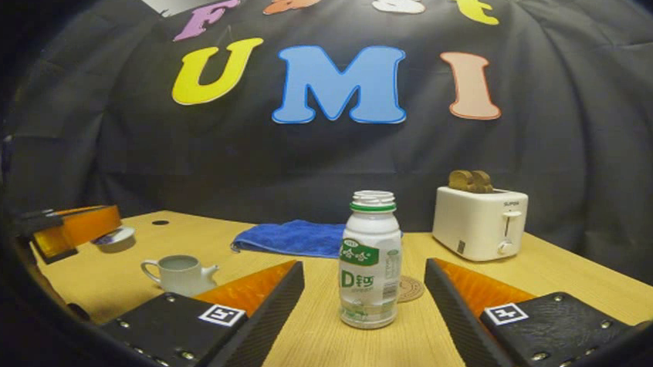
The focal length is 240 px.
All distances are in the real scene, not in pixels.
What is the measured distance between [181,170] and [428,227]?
0.800 meters

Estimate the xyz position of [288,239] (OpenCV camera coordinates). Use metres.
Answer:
(-0.079, 0.128, 0.460)

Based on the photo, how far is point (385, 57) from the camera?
541 mm

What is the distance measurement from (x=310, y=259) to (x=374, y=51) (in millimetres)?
621

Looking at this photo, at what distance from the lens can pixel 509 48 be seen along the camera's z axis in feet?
1.504

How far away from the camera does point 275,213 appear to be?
63.4 cm

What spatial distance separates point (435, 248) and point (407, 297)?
222mm

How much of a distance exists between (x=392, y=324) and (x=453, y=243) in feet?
0.896

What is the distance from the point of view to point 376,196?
200 millimetres

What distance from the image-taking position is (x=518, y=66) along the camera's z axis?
465mm

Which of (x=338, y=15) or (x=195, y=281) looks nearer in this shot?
(x=195, y=281)

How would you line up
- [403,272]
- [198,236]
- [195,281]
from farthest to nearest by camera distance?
1. [198,236]
2. [403,272]
3. [195,281]

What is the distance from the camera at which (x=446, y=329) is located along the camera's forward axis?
0.186 m

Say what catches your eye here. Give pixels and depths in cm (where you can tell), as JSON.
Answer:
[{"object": "white plastic water bottle", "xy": [370, 260]}, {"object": "round coaster", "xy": [409, 289], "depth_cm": 29.7}, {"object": "small white ceramic lid", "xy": [115, 239]}, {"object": "black cloth wall", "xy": [549, 146]}, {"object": "light wooden table", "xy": [349, 361]}, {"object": "white ceramic teapot", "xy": [179, 274], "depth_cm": 21.4}]

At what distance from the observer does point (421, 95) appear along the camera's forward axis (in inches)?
21.39

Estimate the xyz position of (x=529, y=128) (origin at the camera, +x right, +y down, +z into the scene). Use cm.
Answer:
(63.3, -20.7, 49.1)

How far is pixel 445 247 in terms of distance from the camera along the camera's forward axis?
1.488ft
